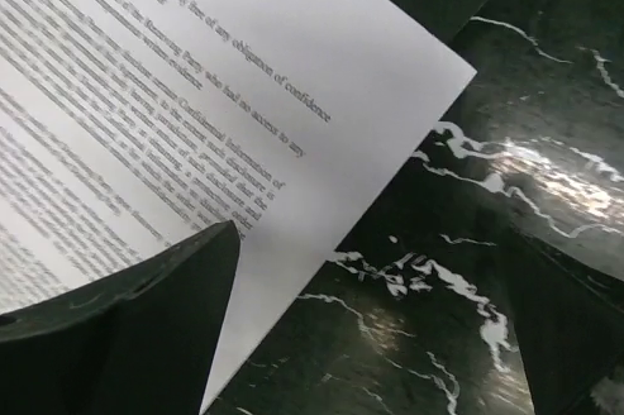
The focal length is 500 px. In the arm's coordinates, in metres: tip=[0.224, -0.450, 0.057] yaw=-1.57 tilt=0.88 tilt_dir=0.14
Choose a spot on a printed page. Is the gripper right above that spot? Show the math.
Printed page: at (249, 95)
Going straight down, the gripper lands at: (386, 227)
Offset right in the image: about -0.053 m
Offset up in the image: about 0.051 m
Image right, in the arm's axes = (cos(yaw), sin(yaw)) = (cos(-1.57), sin(-1.57)) = (0.001, -1.000)
Image up, in the arm's axes = (-sin(yaw), cos(yaw)) = (1.000, 0.001)
Move = offset right * image right + offset up * image up = -0.053 * (0.001, -1.000) + 0.051 * (1.000, 0.001) = (0.051, 0.053) m
New position = tip + move = (0.224, -0.450) + (0.051, 0.053) = (0.275, -0.397) m
Distance to move = sqrt(0.051^2 + 0.053^2) = 0.074 m
Lined up (within 0.02 m)? 0.074 >= 0.02, so no
